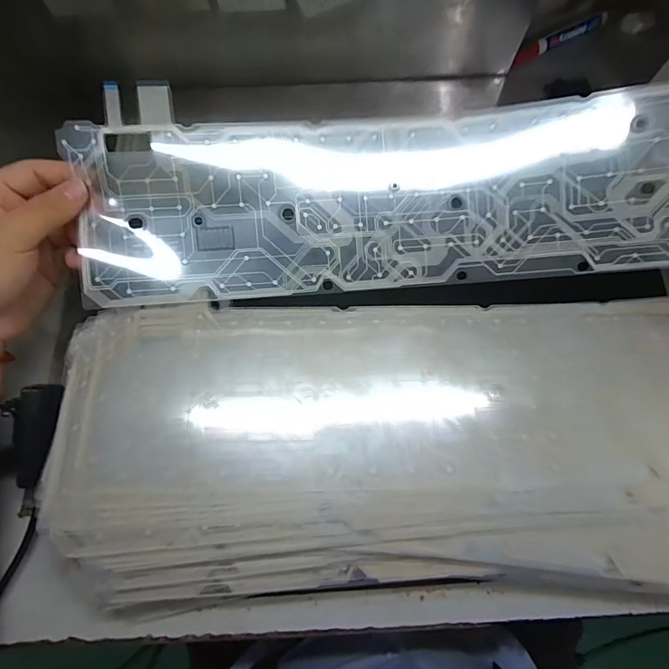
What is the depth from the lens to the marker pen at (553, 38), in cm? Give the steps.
Edges: (513, 59), (606, 14)
True span parallel to the image plane ≈ 11.5 cm
Span in the image = √((606 - 513)² + (59 - 14)²) = 103 px
Focal length ≈ 400 px
Depth = focal length · true span / span in the image = 400 · 11.5 / 103 = 44.7 cm
